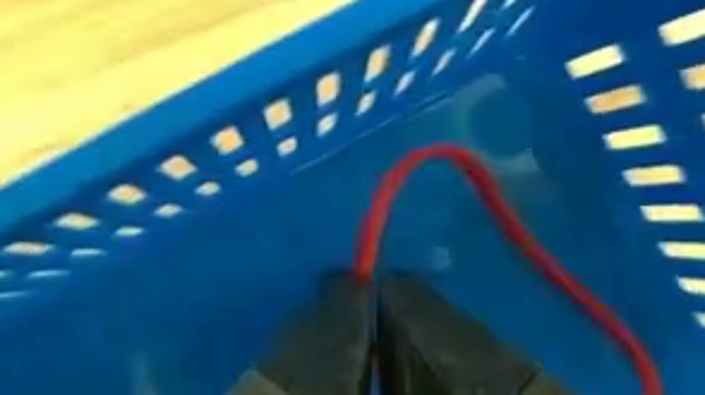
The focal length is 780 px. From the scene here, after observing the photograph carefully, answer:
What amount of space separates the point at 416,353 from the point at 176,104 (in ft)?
0.117

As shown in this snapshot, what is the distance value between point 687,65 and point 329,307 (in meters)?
0.061

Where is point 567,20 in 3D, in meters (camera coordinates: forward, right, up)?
(0.127, 0.034, 0.029)

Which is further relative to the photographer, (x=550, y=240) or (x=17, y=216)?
(x=550, y=240)

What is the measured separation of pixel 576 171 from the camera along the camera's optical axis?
0.460 ft

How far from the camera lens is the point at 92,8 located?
0.434ft

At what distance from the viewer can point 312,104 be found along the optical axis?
100 mm

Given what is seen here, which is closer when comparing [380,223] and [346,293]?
[346,293]

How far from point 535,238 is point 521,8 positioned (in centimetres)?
4.6

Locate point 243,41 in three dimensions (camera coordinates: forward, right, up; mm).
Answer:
(135, -19, 28)

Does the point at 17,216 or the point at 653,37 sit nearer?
the point at 17,216

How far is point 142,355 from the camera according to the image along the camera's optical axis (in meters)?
0.135

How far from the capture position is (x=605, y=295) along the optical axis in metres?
0.142

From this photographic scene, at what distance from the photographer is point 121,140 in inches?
3.09

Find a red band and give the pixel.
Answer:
(543, 262)

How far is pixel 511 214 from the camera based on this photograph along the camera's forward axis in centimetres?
13.9

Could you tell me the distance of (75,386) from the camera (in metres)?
0.133

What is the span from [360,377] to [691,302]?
0.090 metres
